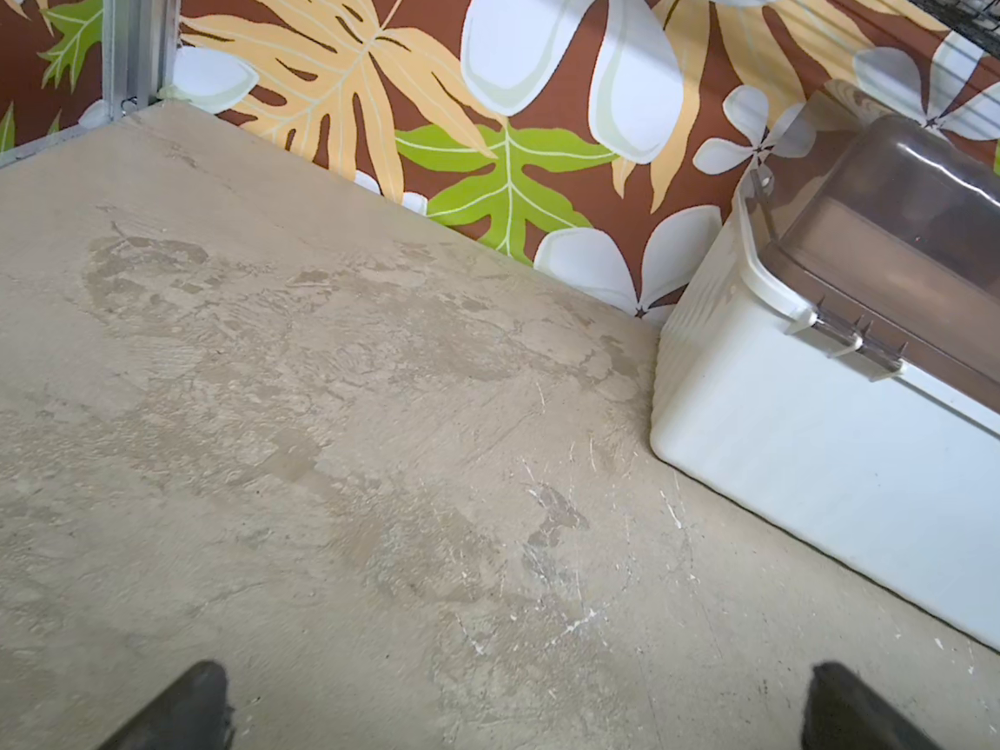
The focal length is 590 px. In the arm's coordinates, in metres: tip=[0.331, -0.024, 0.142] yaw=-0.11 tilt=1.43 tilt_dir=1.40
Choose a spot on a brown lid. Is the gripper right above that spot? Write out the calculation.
Brown lid: at (894, 230)
Where the gripper would land: below the image
Gap right in the image ≈ 0.179 m
Gap up in the image ≈ 0.221 m
Image right, in the arm's axes = (cos(yaw), sin(yaw)) = (cos(-0.11), sin(-0.11)) = (0.994, -0.110)
Image up, in the arm's axes = (-sin(yaw), cos(yaw)) = (0.110, 0.994)
Move = gap right · image right + gap up · image up = 0.179 · (0.994, -0.110) + 0.221 · (0.110, 0.994) = (0.202, 0.200) m
Target = tip + move = (0.331, -0.024) + (0.202, 0.200) = (0.533, 0.176) m
Length of the move = √(0.202² + 0.200²) = 0.284 m
Lined up (within 0.02 m)? 0.284 ≥ 0.02, so no
